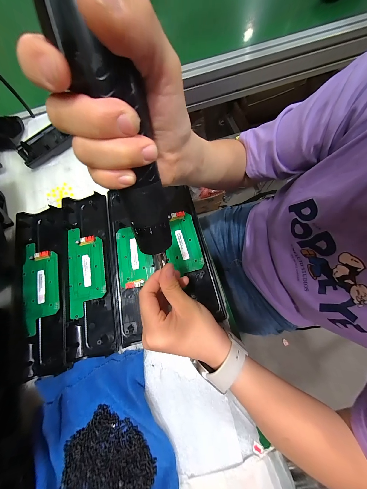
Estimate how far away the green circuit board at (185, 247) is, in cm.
27.7
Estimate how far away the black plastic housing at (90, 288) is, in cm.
27.2
